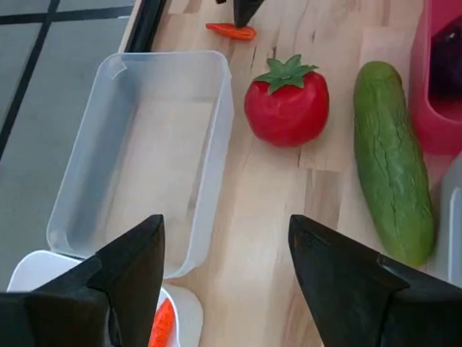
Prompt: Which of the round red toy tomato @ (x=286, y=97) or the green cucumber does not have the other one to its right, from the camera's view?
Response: The green cucumber.

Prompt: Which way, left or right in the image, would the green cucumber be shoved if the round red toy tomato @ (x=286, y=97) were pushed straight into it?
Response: Right.

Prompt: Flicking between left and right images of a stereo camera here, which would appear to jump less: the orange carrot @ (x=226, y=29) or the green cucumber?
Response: The orange carrot.

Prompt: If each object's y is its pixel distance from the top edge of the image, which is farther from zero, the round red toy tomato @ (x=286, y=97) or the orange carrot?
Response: The round red toy tomato.

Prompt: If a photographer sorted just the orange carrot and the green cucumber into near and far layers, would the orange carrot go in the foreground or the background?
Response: The background.

